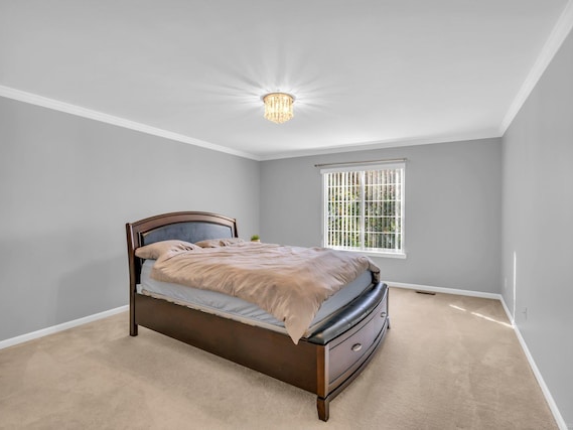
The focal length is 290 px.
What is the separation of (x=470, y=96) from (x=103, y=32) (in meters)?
3.14

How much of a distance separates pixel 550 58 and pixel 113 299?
493cm

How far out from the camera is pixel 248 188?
602 centimetres

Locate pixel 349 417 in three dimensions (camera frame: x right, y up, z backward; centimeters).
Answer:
(41, -129, -186)

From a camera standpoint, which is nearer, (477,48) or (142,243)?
(477,48)

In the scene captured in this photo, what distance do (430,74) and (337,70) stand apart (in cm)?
78

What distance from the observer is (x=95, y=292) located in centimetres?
363

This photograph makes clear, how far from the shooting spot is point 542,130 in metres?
2.17

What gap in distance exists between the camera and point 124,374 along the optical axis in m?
2.45

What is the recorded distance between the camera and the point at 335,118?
11.8 ft

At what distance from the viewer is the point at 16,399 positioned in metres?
2.16

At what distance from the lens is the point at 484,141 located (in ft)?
13.9

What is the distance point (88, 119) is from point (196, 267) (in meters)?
2.35

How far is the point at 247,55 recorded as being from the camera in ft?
7.11

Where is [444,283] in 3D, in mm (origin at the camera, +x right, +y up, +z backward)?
(2490, -1076, -4515)

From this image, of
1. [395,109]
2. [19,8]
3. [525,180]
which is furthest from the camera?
[395,109]

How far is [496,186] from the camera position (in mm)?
4143

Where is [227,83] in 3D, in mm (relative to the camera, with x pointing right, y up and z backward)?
(-524, 1176, -2653)

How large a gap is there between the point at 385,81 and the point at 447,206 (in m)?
2.78

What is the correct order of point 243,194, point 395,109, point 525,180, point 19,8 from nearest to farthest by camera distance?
point 19,8 < point 525,180 < point 395,109 < point 243,194

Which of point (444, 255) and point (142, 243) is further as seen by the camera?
point (444, 255)

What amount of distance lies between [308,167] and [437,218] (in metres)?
2.49

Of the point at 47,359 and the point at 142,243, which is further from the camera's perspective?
the point at 142,243
